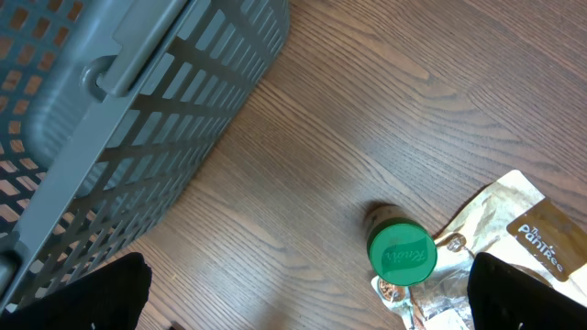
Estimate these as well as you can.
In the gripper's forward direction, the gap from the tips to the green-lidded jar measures 16 cm.
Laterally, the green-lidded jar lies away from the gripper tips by 11 cm right.
